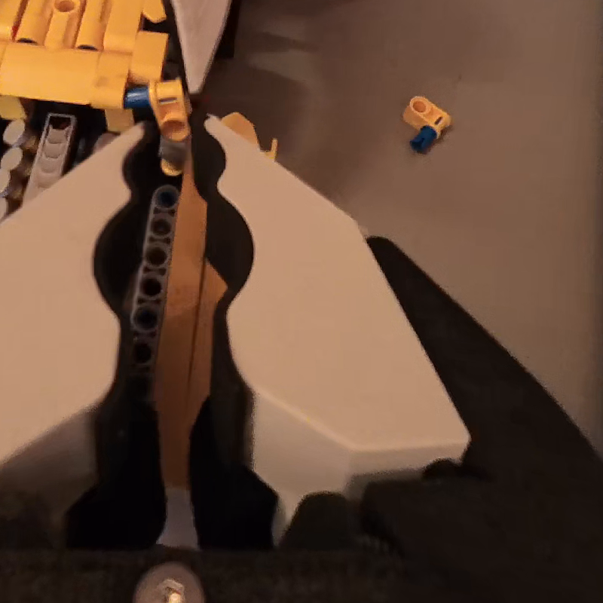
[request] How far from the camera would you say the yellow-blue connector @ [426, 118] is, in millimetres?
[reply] 216 millimetres.
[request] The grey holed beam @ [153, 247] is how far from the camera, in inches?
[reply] 5.7 inches.
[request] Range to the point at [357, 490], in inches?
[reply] 2.8 inches.
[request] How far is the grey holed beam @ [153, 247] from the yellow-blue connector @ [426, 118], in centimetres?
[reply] 11.8 centimetres.
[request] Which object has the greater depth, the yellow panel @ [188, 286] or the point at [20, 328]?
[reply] The yellow panel @ [188, 286].
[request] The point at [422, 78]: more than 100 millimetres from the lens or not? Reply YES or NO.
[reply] YES.
